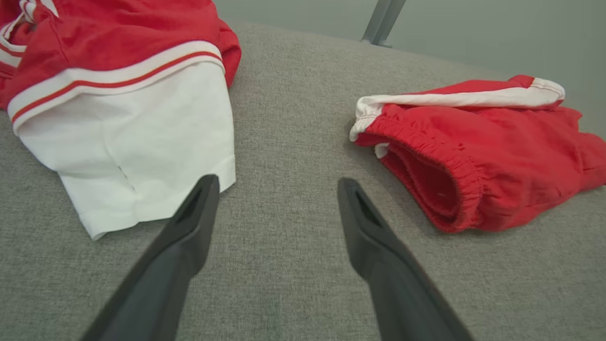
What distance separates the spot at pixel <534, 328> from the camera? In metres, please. About 0.196 m.
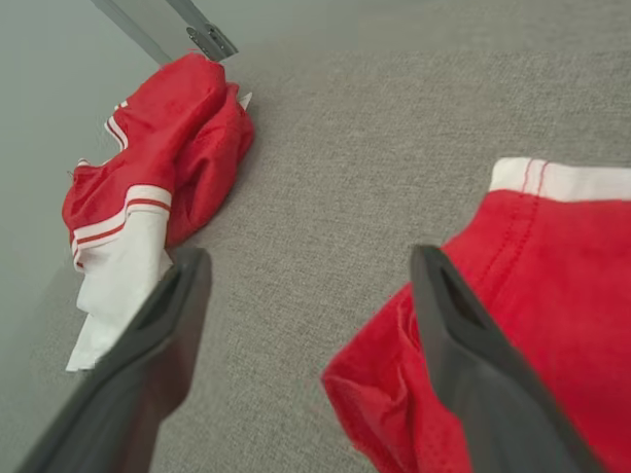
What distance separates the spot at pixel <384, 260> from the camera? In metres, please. About 0.238 m.
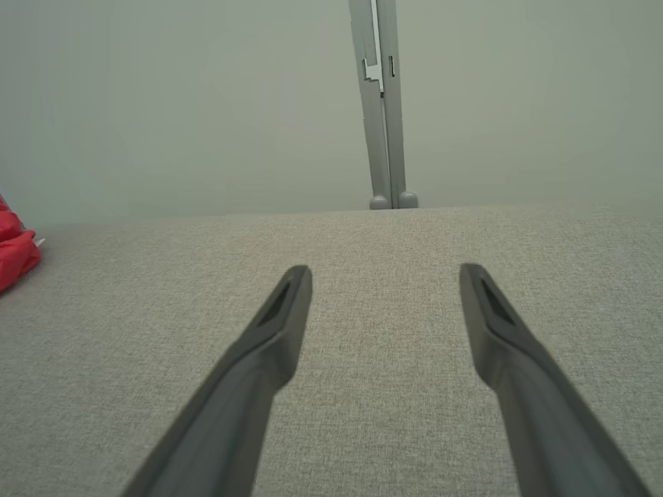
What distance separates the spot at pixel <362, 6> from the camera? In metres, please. About 0.600 m.
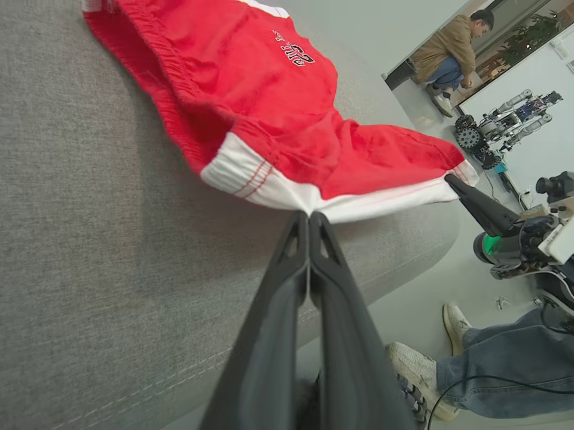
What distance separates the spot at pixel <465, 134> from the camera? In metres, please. About 2.697 m.
